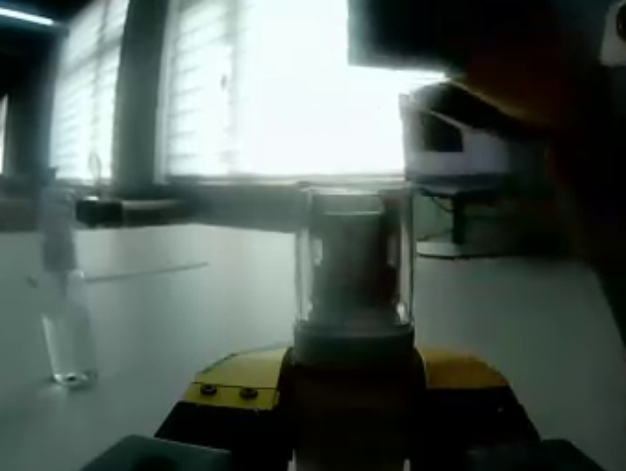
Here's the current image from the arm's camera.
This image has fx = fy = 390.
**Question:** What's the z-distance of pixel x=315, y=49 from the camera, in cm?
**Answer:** I'd say 157.5 centimetres.

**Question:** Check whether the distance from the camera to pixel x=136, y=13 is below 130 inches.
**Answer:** yes

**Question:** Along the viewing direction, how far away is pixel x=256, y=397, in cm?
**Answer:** About 8.6 centimetres from the camera.

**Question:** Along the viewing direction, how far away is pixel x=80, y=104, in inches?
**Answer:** I'd estimate 115.7 inches.

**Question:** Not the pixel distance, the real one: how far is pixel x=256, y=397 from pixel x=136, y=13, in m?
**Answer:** Looks like 3.141 metres.

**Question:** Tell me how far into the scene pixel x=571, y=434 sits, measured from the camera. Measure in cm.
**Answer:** I'd say 14.4 centimetres.

